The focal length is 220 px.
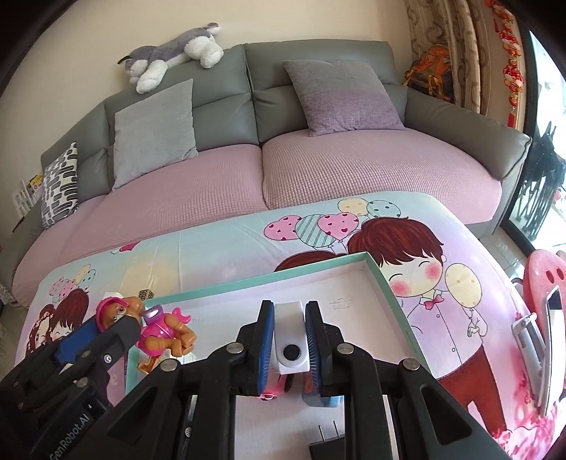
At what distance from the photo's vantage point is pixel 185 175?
0.583 meters

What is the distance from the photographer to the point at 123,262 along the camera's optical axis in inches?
13.14

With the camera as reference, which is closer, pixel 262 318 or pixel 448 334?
pixel 262 318

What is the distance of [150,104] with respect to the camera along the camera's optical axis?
0.620 metres

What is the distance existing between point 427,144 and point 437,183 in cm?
27.6

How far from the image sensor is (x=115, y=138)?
0.625 metres

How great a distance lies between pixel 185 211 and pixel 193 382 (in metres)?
0.445

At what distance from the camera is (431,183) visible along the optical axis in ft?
1.397

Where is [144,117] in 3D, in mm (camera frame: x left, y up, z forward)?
(580, 538, 620)

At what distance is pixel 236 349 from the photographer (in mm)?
78

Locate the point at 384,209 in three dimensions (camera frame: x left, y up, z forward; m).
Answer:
(-0.163, 0.067, 0.334)

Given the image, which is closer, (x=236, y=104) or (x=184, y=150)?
(x=184, y=150)

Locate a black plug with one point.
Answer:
[327,446]

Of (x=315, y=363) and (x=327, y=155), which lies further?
(x=327, y=155)

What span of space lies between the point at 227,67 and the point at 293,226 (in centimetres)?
90.3

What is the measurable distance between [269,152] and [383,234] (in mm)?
551

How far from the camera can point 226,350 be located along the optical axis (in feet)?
0.253

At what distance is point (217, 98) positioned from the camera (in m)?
0.752
